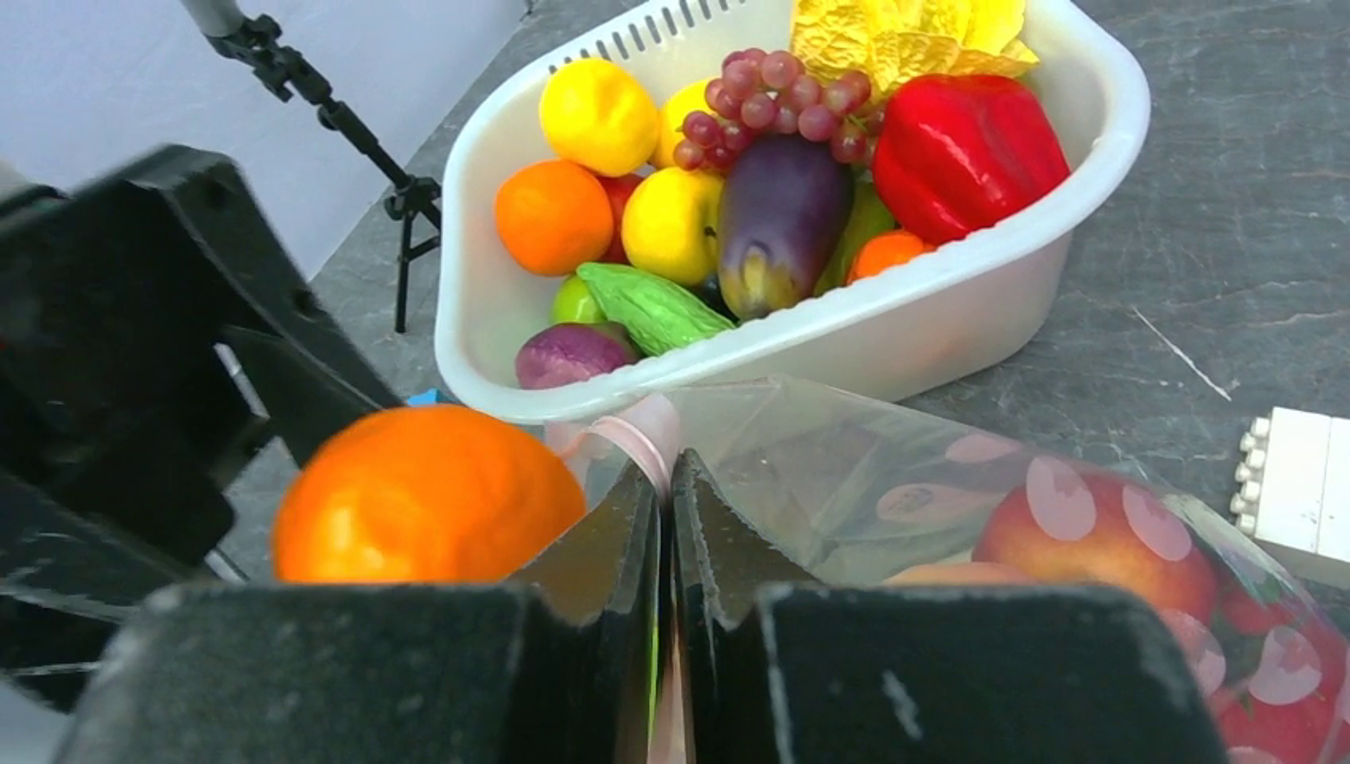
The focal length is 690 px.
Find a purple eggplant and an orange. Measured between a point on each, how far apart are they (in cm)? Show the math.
Purple eggplant: at (785, 210), depth ≈ 34.9 cm
Orange: at (554, 214), depth ≈ 41.9 cm
Offset in the image plane ≈ 13.0 cm
Depth offset = 41.9 − 34.9 = 7.0 cm
Distance = √(offset in the image plane² + depth offset²) = √(13.0² + 7.0²) = 14.8 cm
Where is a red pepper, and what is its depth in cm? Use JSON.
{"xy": [968, 163], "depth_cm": 29.1}
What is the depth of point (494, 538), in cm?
14.6
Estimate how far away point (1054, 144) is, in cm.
29.6
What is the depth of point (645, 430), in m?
0.134
